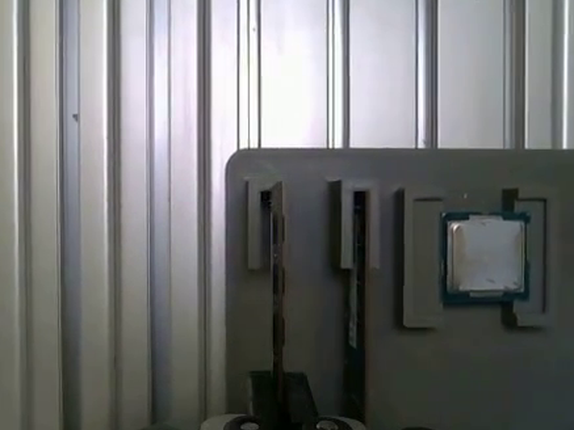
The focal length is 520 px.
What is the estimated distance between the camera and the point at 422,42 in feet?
0.78

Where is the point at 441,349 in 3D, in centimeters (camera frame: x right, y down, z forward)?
(6.6, 5.8, 22.7)

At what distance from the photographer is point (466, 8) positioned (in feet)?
0.78

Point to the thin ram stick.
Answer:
(277, 289)

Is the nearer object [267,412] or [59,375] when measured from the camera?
[267,412]

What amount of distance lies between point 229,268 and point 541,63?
16.5cm

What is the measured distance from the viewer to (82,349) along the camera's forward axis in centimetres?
21.9

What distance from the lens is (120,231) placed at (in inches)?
8.72

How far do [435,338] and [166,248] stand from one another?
4.83 inches

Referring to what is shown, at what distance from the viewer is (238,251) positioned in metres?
0.22

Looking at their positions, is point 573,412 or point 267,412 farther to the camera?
point 573,412

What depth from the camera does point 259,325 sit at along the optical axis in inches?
8.67

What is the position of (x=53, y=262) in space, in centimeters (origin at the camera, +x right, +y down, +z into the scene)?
(-10.2, 2.1, 21.8)

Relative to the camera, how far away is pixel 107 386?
0.22 meters

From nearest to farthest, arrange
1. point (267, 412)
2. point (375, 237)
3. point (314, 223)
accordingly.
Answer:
1. point (267, 412)
2. point (375, 237)
3. point (314, 223)

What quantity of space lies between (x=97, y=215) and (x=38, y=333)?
0.192ft

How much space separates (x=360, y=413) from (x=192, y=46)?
0.17m

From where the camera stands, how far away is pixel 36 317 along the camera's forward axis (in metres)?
0.22
